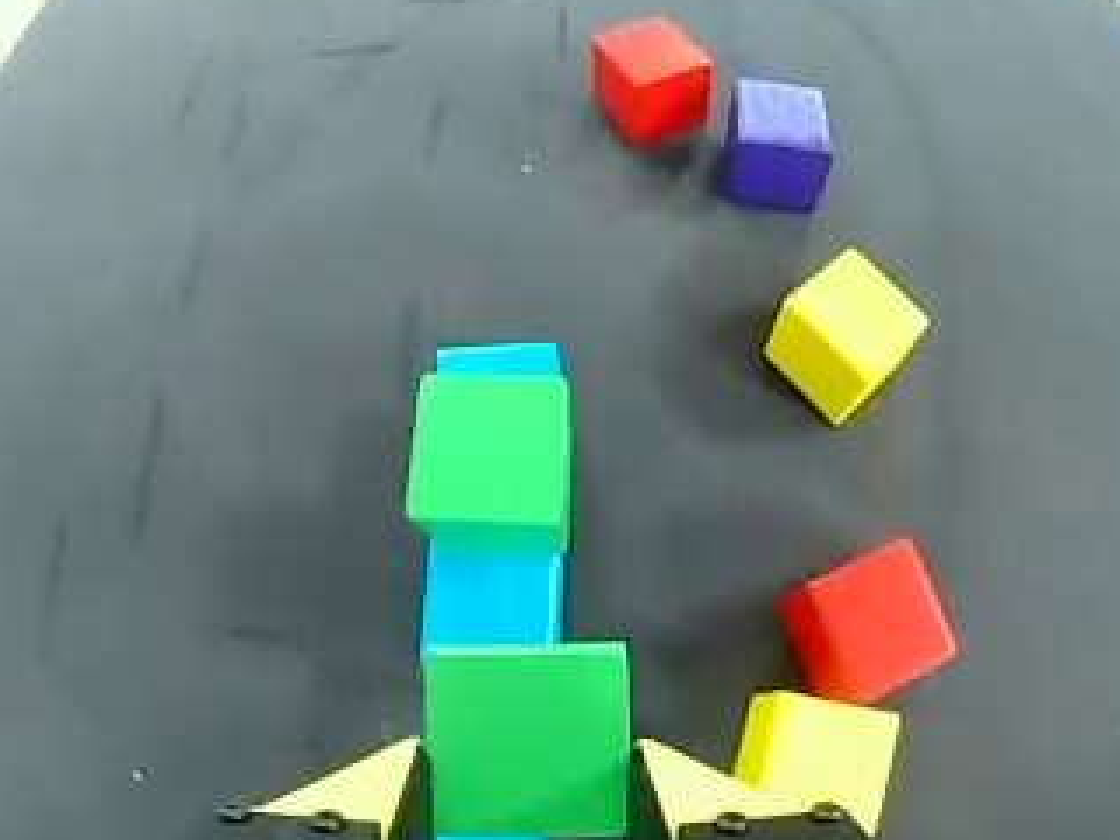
The width across the green cube works out to 3 centimeters.
The segment joining the blue cubes near (495, 600) and the green cube near (530, 729) has a length of 5 centimeters.
